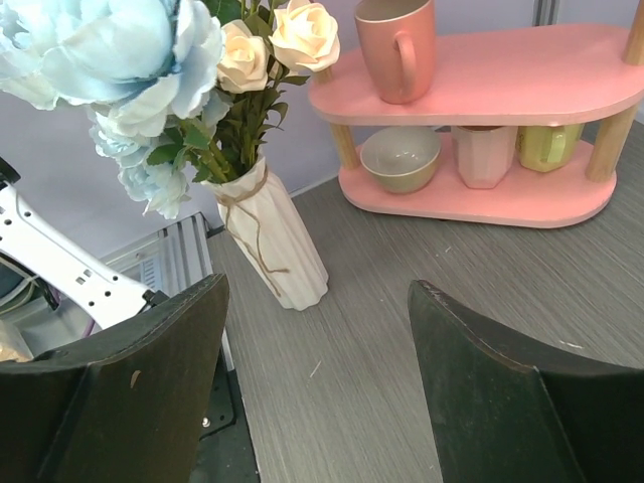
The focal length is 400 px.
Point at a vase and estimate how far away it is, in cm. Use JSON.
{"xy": [258, 211], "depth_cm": 40.3}
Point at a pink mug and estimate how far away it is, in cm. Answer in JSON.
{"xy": [396, 29], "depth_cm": 37.8}
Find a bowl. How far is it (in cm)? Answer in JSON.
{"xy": [398, 156], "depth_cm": 60.4}
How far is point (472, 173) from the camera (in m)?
0.533
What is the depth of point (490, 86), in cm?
43.4
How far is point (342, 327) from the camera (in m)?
0.518
